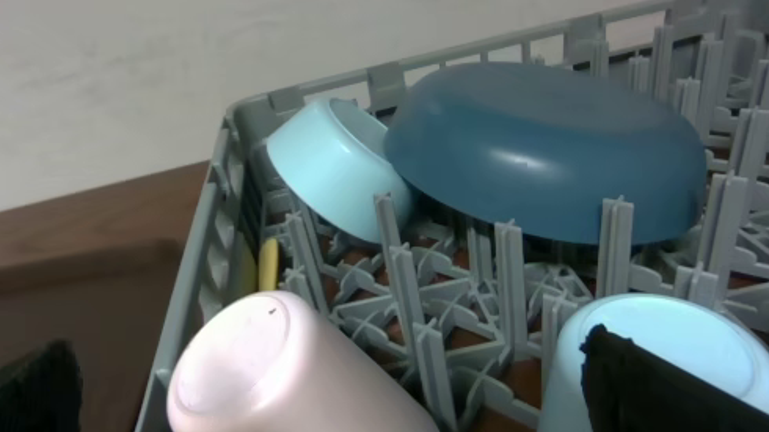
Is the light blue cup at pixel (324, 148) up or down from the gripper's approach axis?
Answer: Move the gripper down.
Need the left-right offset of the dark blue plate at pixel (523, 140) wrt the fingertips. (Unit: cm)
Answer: I'd say 11 cm right.
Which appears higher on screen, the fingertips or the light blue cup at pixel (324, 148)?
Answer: In the image, the light blue cup at pixel (324, 148) appears higher than the fingertips.
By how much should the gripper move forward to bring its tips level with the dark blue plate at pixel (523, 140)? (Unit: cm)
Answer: Still 19 cm.
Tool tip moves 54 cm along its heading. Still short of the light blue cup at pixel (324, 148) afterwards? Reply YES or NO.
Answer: NO
